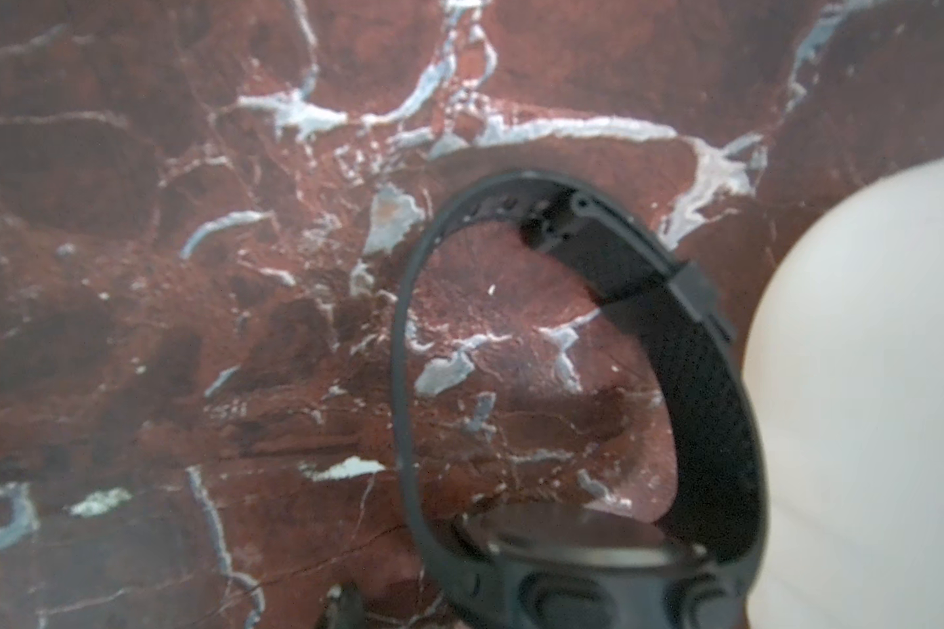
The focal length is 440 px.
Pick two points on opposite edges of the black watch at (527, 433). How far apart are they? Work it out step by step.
Real size ≈ 6.3 cm
Edge pixels: (396, 450), (749, 406)
Size in pixels = √((749 - 396)² + (450 - 406)²) = 356 px
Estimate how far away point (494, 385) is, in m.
0.096
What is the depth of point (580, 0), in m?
0.089
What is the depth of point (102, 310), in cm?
8.4
